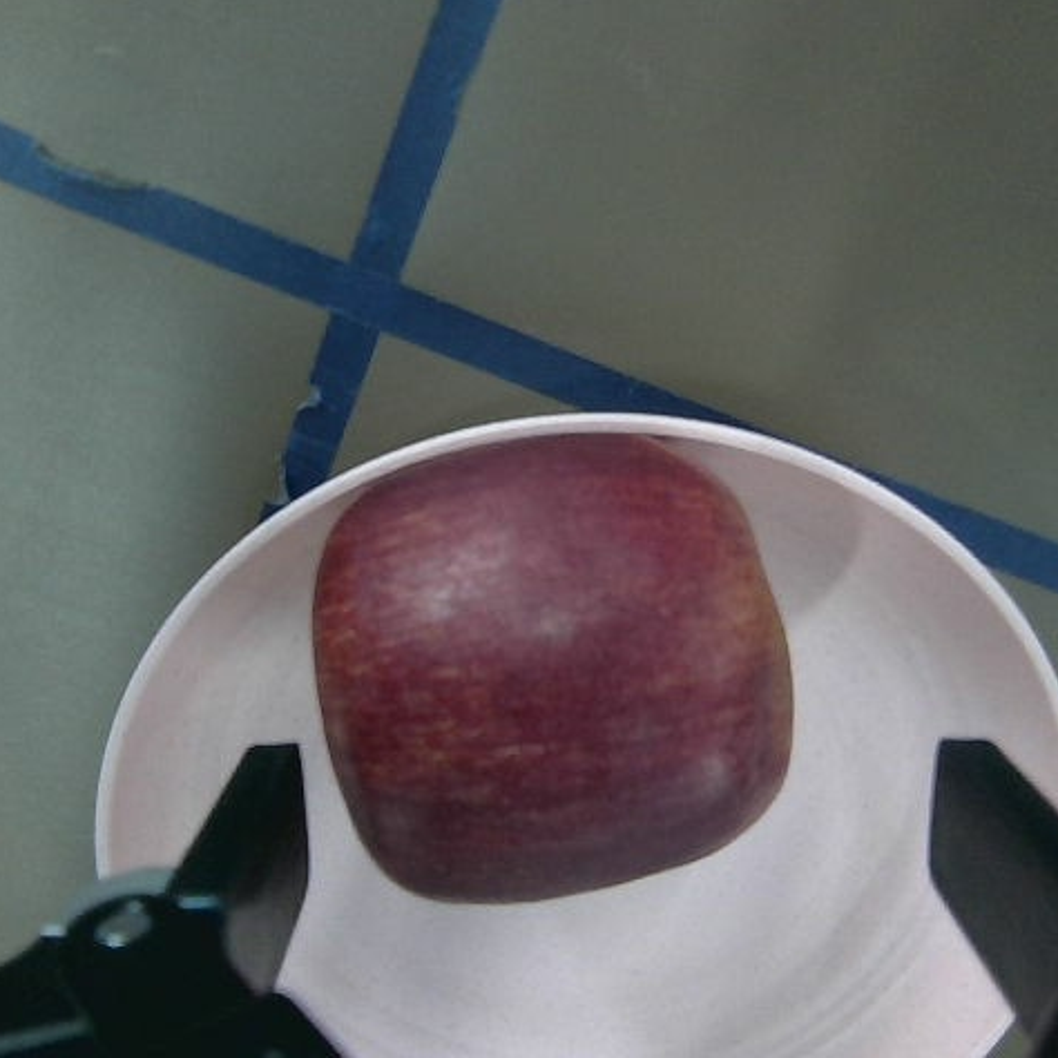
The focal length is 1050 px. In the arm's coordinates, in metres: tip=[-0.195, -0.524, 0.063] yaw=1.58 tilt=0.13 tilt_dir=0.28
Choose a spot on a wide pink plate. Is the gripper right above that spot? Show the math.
Wide pink plate: at (806, 940)
Spot straight below the gripper: (615, 771)
Offset right in the image: about 0.049 m
Offset up in the image: about -0.083 m
Image right, in the arm's axes = (cos(yaw), sin(yaw)) = (cos(1.58), sin(1.58)) = (-0.009, 1.000)
Image up, in the arm's axes = (-sin(yaw), cos(yaw)) = (-1.000, -0.009)
Move = offset right * image right + offset up * image up = 0.049 * (-0.009, 1.000) + (-0.083) * (-1.000, -0.009) = (0.083, 0.050) m
Goal = tip + move = (-0.195, -0.524) + (0.083, 0.050) = (-0.112, -0.474) m
Distance to move = sqrt(0.083^2 + 0.050^2) = 0.097 m
Lined up (within 0.02 m)? 0.097 >= 0.02, so no
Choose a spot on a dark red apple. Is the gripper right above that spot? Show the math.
Dark red apple: at (554, 661)
Spot straight below the gripper: (615, 771)
Offset right in the image: about -0.009 m
Offset up in the image: about 0.027 m
Image right, in the arm's axes = (cos(yaw), sin(yaw)) = (cos(1.58), sin(1.58)) = (-0.009, 1.000)
Image up, in the arm's axes = (-sin(yaw), cos(yaw)) = (-1.000, -0.009)
Move = offset right * image right + offset up * image up = -0.009 * (-0.009, 1.000) + 0.027 * (-1.000, -0.009) = (-0.027, -0.009) m
Goal = tip + move = (-0.195, -0.524) + (-0.027, -0.009) = (-0.222, -0.533) m
Distance to move = sqrt((-0.027)^2 + (-0.009)^2) = 0.028 m
Lined up (within 0.02 m)? 0.028 >= 0.02, so no
